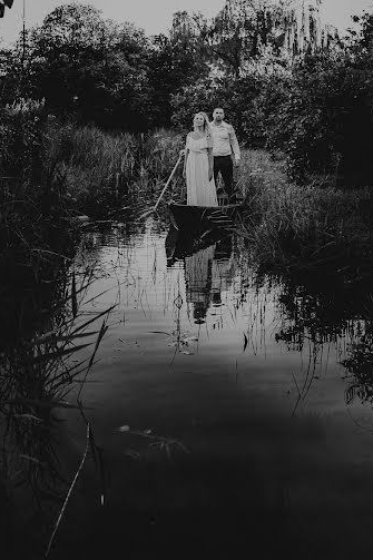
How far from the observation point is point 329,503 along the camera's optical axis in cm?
290

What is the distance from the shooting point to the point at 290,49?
116ft

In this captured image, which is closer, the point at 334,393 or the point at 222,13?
the point at 334,393

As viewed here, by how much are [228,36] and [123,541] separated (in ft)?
123

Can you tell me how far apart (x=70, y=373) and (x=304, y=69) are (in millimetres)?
11397

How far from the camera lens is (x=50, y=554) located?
8.34ft

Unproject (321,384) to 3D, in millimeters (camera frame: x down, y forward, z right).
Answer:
(677, 4477, 871)

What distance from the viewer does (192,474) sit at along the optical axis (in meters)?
3.17

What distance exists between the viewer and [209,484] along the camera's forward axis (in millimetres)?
3081

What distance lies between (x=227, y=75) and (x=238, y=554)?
31255 mm

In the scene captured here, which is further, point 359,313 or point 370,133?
point 370,133

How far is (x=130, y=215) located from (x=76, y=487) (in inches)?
471

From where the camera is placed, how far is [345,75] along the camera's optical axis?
12.8 m

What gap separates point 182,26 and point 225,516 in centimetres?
3773

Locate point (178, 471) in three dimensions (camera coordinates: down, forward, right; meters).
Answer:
(0.89, 3.21, -0.04)

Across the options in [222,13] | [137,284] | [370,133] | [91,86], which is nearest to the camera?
[137,284]

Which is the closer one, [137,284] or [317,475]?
[317,475]

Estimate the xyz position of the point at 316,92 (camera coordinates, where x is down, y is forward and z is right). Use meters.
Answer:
(-3.54, 13.26, 2.47)

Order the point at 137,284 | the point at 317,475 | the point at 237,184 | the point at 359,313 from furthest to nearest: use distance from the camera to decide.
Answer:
the point at 237,184 → the point at 137,284 → the point at 359,313 → the point at 317,475

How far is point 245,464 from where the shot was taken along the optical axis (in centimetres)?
330

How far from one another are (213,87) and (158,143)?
24.4 feet

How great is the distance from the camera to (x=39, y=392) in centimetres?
380

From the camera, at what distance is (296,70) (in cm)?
1477
